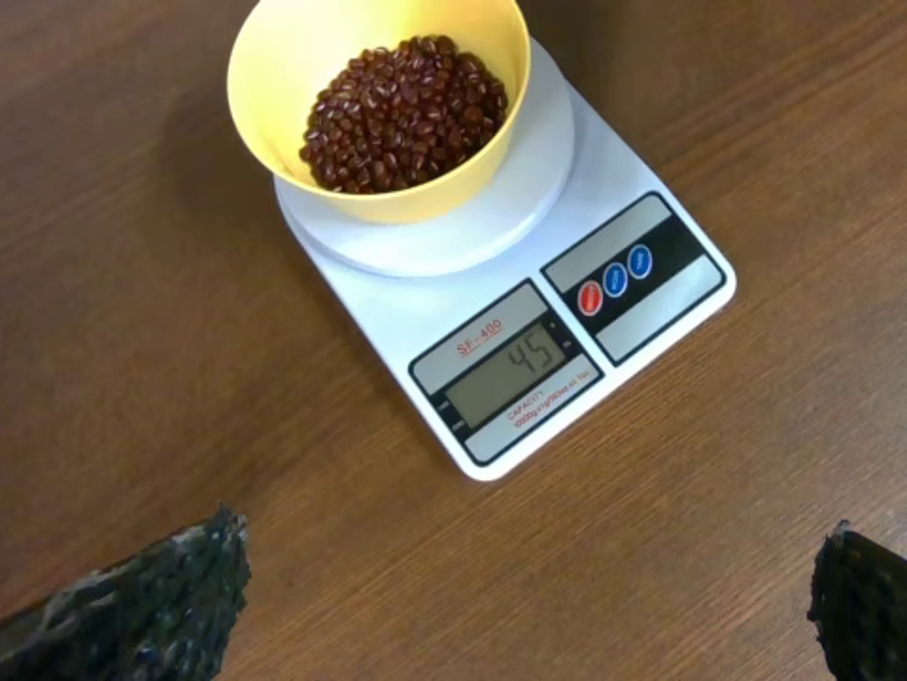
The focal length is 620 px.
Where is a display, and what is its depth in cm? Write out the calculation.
Location: (528, 358)
Opposite edges: (458, 409), (553, 340)
Size in pixels = √((553 - 458)² + (409 - 340)²) = 117 px
Real size ≈ 5.1 cm
Depth = focal length · real size / size in pixels = 620 · 5.1 / 117 = 27.0 cm
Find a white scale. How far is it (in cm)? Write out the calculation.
Location: (520, 299)
Opposite edges: (371, 343), (628, 150)
Size in pixels = √((628 - 371)² + (343 - 150)²) = 321 px
Real size ≈ 15.1 cm
Depth = focal length · real size / size in pixels = 620 · 15.1 / 321 = 29.2 cm
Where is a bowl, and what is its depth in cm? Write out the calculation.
Location: (301, 36)
Opposite edges: (231, 111), (518, 111)
Size in pixels = 518 - 231 = 287 px
Real size ≈ 11.6 cm
Depth = focal length · real size / size in pixels = 620 · 11.6 / 287 = 25.1 cm
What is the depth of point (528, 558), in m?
0.265
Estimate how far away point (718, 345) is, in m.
0.290
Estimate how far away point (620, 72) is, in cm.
33.5
